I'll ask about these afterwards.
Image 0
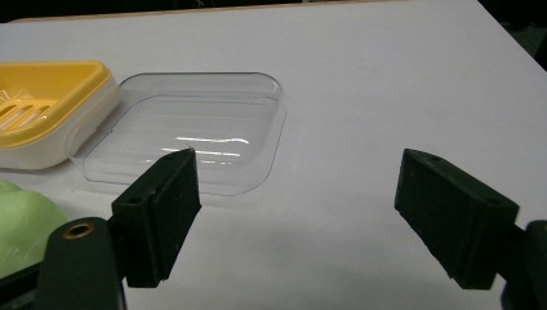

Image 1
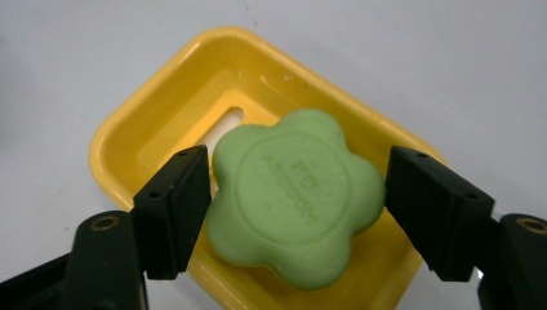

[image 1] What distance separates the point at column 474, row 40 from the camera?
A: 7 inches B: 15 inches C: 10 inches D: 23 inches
A
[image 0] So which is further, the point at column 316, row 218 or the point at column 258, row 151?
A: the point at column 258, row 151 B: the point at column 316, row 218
A
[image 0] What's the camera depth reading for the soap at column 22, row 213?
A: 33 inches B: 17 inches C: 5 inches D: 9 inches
C
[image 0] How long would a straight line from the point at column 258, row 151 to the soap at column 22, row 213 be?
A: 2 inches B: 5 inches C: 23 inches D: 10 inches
B
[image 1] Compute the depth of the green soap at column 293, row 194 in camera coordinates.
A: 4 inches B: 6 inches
A
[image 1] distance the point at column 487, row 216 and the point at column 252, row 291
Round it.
3 inches
